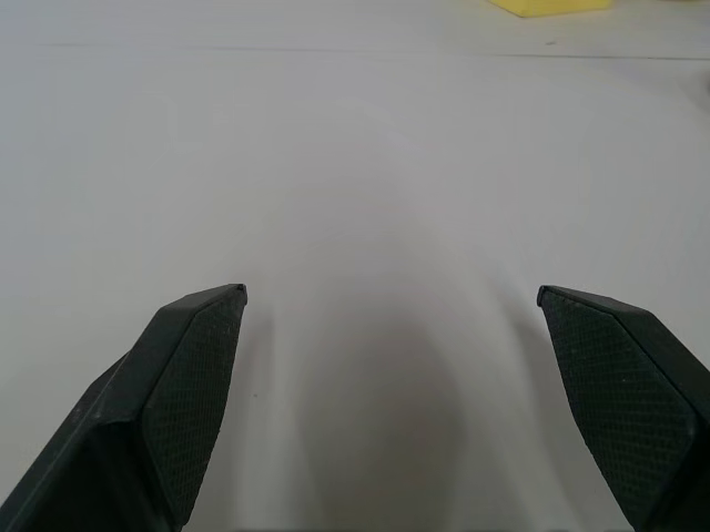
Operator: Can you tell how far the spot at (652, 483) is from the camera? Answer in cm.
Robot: That's 6.3 cm.
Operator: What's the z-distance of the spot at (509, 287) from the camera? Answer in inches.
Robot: That's 5.5 in.
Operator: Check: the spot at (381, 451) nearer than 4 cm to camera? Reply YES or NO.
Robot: NO
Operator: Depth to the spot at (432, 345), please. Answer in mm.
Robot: 122 mm from the camera.
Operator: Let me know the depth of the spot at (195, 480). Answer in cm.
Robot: About 7.1 cm from the camera.
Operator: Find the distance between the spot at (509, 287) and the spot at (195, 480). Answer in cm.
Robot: I'd say 10.5 cm.
